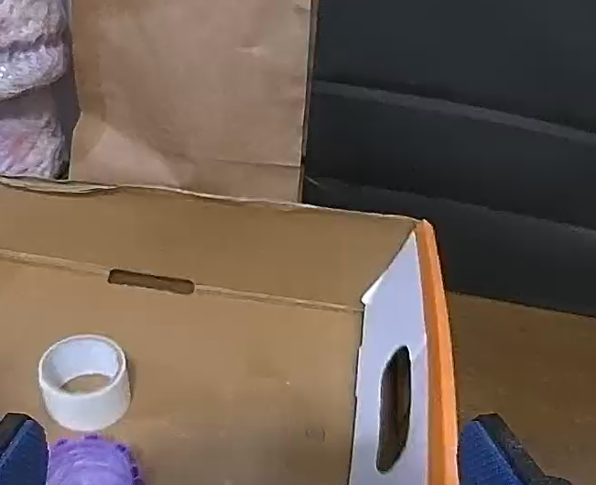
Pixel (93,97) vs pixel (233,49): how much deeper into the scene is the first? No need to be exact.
59 millimeters.
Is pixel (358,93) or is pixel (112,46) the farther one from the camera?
Pixel (112,46).
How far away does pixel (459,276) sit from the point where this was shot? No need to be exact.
365 millimeters.
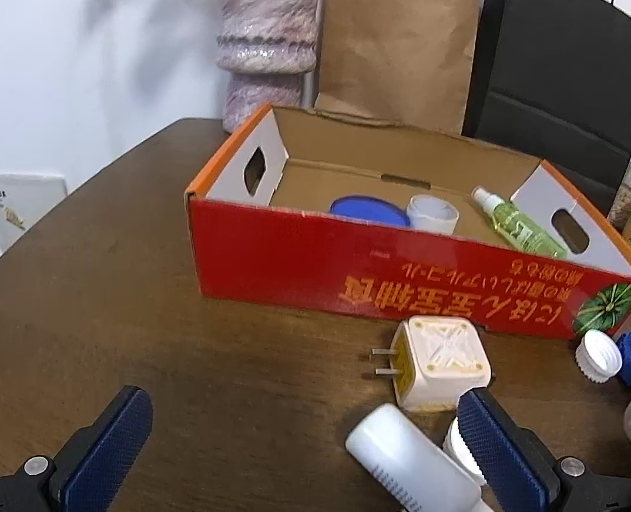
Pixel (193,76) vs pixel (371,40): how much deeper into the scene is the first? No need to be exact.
106 millimeters.
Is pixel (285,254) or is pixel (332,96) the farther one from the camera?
Pixel (332,96).
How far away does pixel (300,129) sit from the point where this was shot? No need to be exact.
368 millimeters.
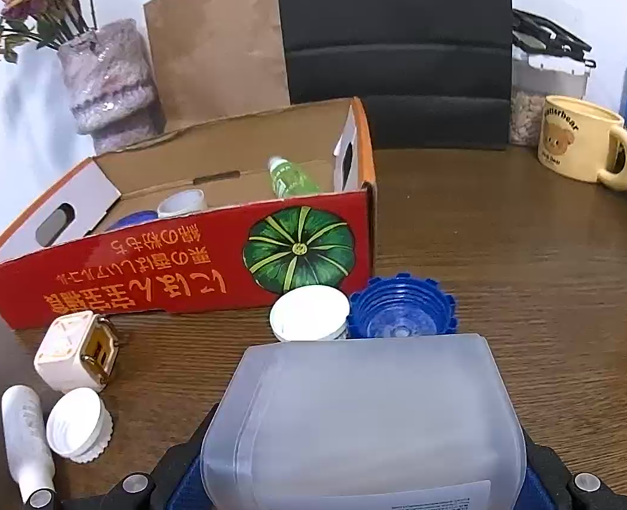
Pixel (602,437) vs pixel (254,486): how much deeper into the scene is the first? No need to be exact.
35 millimeters.
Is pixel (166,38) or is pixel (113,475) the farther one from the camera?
Pixel (166,38).
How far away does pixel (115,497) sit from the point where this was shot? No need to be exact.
61 millimeters.
